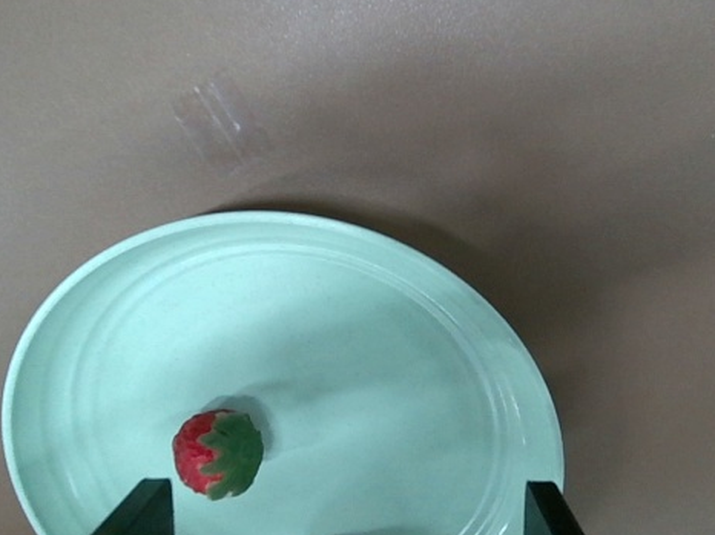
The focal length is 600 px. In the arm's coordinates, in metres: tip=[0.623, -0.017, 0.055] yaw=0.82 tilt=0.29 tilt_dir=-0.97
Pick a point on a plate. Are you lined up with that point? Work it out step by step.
Plate: pixel (355, 325)
Spot straight below the gripper: (369, 385)
Error right in the image ≈ -0.005 m
Error up in the image ≈ 0.024 m
Image right, in the arm's axes = (cos(yaw), sin(yaw)) = (cos(0.82), sin(0.82)) = (0.682, 0.731)
Image up, in the arm's axes = (-sin(yaw), cos(yaw)) = (-0.731, 0.682)
Move = error right × image right + error up × image up = -0.005 × (0.682, 0.731) + 0.024 × (-0.731, 0.682) = (-0.021, 0.013) m
Target = tip + move = (0.623, -0.017) + (-0.021, 0.013) = (0.602, -0.004) m
Distance to move = √((-0.021)² + 0.013²) = 0.025 m
Lined up (within 0.02 m)? 0.025 ≥ 0.02, so no
